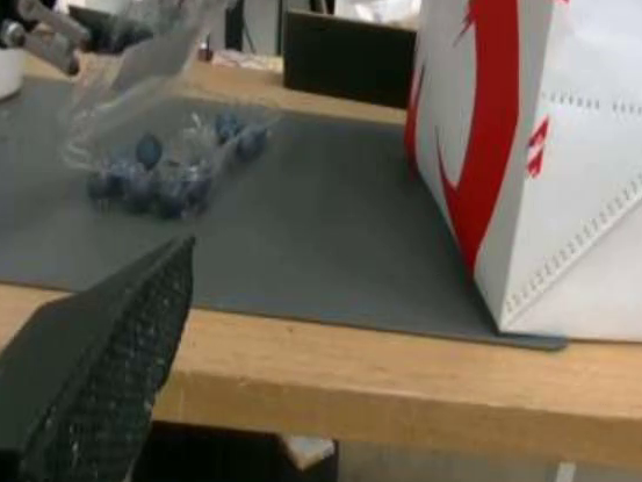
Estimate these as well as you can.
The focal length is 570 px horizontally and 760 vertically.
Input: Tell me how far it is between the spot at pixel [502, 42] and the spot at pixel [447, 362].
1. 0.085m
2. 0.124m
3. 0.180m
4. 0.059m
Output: 2
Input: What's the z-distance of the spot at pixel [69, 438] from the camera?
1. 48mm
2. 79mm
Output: 2
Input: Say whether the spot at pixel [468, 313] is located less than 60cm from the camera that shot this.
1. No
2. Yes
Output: 2
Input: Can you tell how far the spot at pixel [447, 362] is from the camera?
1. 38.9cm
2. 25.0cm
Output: 2
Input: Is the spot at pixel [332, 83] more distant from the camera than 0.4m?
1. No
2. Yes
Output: 2
